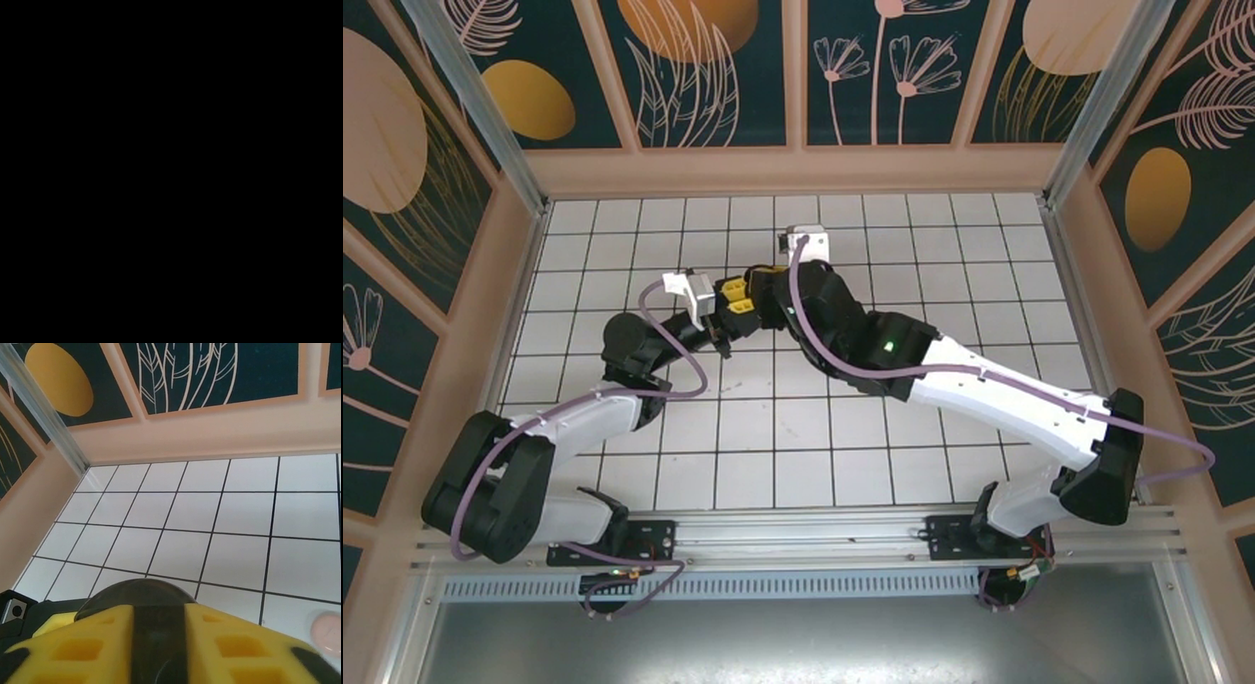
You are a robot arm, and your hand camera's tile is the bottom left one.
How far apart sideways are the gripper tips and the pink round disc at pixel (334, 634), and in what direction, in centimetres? Just about 21.6 centimetres to the right.
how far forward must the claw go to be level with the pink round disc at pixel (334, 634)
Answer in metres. Estimated 0.168 metres.
